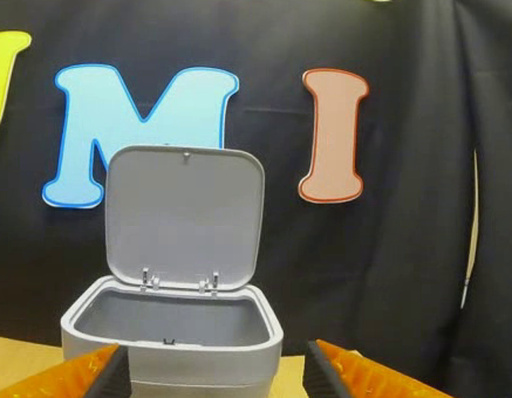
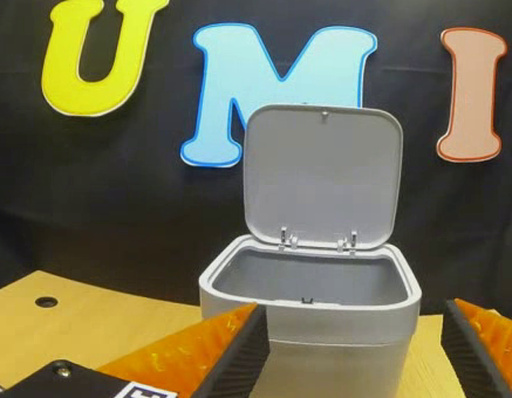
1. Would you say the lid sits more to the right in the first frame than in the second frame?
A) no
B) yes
A
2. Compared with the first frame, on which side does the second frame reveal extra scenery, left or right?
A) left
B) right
A
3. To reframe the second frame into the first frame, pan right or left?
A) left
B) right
B
